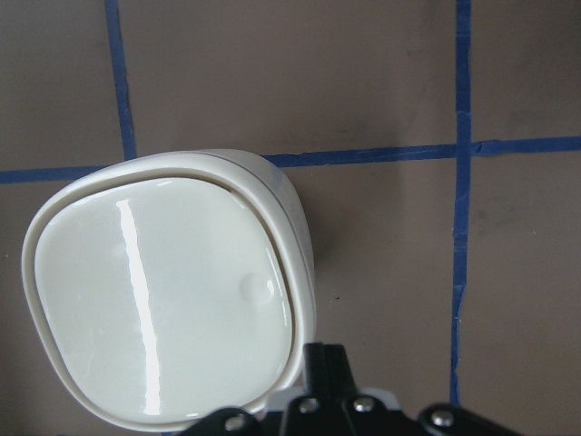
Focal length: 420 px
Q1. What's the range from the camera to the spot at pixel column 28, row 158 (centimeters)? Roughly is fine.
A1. 32

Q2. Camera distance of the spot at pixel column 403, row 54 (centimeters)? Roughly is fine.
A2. 29

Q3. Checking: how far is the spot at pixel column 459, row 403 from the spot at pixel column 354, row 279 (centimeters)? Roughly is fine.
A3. 14

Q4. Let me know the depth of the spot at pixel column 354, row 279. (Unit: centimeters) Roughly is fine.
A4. 32

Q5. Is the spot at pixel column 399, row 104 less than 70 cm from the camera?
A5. yep

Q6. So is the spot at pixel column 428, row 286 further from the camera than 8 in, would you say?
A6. yep

